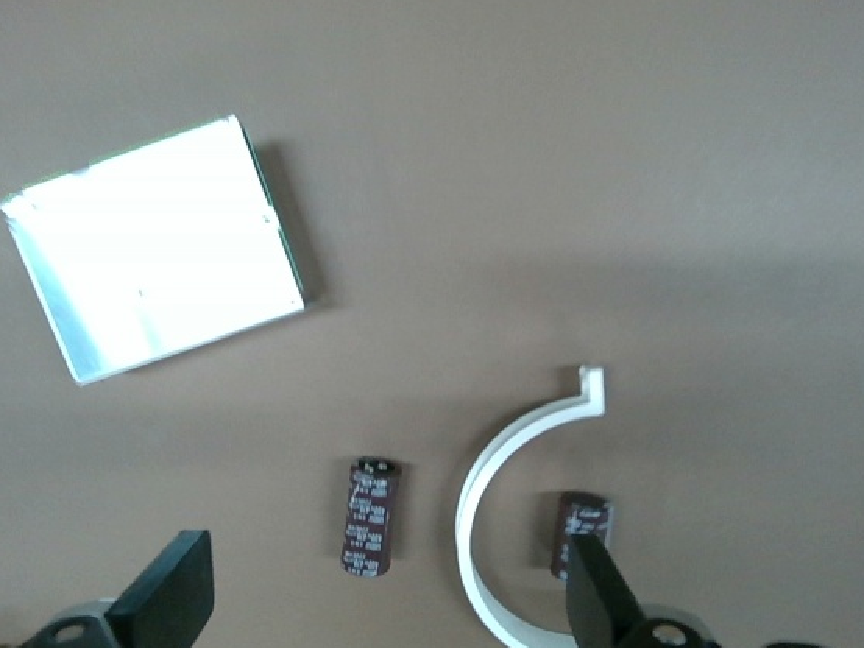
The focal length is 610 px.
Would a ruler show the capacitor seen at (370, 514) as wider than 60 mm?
no

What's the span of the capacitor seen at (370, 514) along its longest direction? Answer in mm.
67 mm

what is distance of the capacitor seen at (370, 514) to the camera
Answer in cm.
33.7 cm

